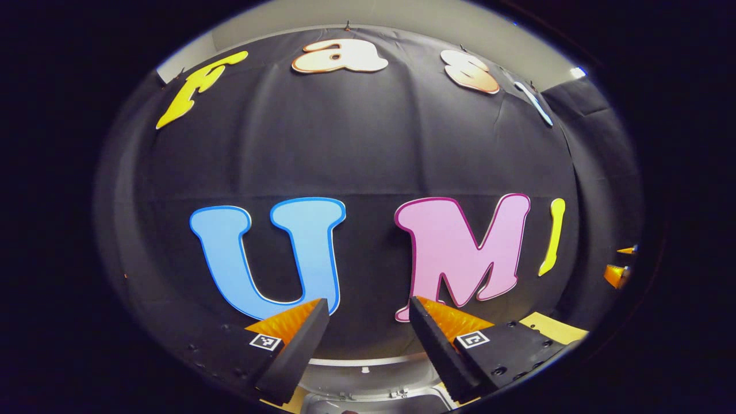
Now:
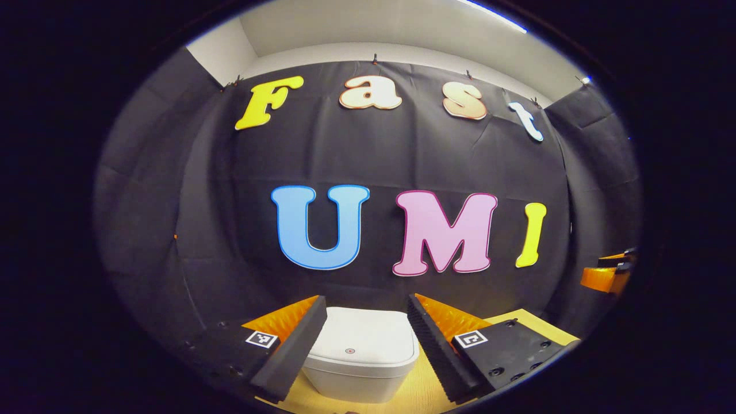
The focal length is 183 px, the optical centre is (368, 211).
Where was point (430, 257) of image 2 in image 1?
[449, 293]
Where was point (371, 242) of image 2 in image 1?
[358, 286]
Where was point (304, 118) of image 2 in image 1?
[237, 95]
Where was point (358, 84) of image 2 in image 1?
[322, 47]
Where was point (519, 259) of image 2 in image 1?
[542, 267]
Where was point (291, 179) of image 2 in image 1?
[212, 196]
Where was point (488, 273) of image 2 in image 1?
[511, 293]
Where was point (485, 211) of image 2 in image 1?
[518, 218]
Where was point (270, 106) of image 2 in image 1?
[198, 89]
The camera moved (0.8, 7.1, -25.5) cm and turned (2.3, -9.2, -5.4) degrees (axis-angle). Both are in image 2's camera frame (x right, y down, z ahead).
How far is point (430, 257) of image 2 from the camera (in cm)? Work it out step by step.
Same point in image 1: (449, 293)
Lens distortion: too large to triangulate
Depth ≈ 55.6 cm
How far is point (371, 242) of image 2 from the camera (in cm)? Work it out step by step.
Same point in image 1: (358, 286)
Lens distortion: too large to triangulate
Depth ≈ 56.9 cm
